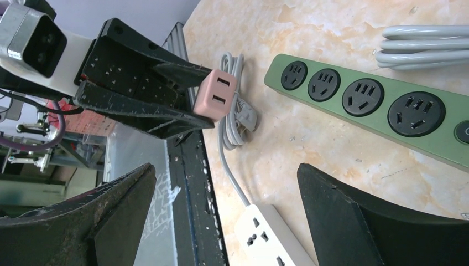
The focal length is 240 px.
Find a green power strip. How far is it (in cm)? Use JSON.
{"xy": [442, 142], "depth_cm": 16.7}
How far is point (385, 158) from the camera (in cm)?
21.7
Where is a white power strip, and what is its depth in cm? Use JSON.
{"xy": [271, 245], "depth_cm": 24.9}
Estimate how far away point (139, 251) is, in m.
0.53
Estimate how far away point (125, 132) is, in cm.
82.2
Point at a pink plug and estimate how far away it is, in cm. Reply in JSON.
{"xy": [214, 101], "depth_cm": 21.1}
